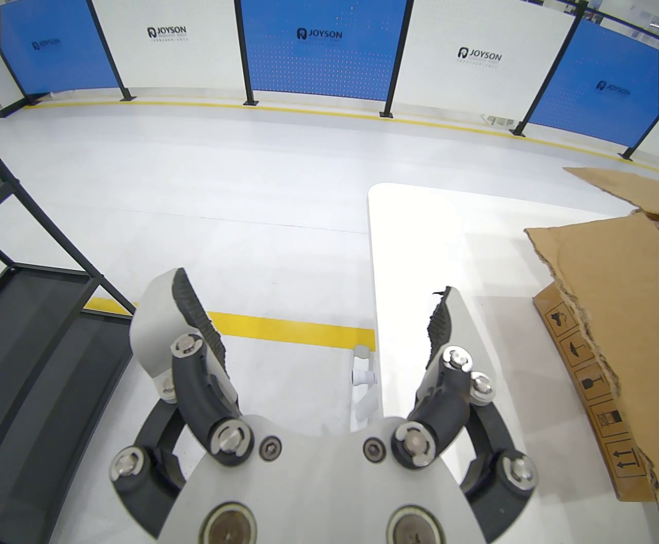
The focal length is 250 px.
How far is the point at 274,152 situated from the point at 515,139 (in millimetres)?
2373

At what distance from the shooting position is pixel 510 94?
2168mm

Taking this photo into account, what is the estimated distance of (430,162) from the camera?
1.91 meters

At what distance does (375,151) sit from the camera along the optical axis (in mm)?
1960

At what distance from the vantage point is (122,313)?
0.95m

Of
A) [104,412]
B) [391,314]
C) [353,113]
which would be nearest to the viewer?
[391,314]

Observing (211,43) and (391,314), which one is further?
(211,43)

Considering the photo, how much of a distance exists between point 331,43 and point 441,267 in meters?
2.62

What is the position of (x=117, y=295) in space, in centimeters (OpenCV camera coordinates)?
(-66.9, 6.0, 78.8)

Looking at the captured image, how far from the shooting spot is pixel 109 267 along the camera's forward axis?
1.16 meters

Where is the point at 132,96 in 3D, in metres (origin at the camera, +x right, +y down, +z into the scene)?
(-1.955, -1.890, 2.400)

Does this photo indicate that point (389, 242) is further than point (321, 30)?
No

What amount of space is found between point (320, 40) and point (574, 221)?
2539 millimetres

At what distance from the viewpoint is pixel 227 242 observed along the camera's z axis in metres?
1.28

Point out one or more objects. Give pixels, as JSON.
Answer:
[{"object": "black rack", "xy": [40, 318]}]

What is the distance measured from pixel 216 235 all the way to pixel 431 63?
2.40 metres

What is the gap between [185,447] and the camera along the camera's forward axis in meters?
0.75

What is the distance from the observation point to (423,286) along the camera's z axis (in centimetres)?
33.3
